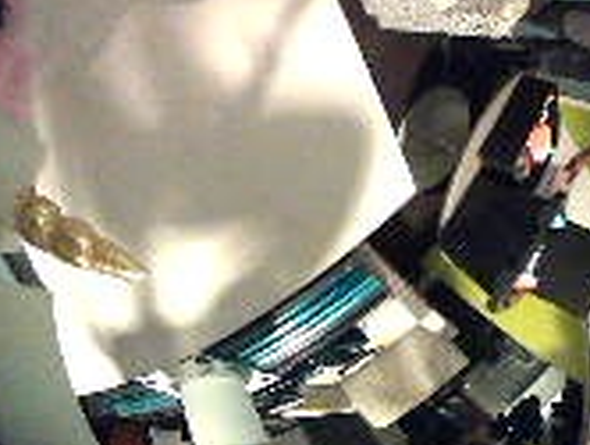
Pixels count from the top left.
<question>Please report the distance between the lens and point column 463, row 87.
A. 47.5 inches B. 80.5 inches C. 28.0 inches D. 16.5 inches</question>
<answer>A</answer>
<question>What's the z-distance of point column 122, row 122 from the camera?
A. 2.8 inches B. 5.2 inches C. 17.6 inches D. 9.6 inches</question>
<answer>B</answer>
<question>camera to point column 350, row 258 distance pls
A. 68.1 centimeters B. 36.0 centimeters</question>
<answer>B</answer>
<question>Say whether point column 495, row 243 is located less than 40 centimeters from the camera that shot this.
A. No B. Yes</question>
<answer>A</answer>
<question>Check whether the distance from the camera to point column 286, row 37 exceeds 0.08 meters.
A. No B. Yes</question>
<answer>B</answer>
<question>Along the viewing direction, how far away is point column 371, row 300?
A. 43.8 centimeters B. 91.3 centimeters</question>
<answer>A</answer>
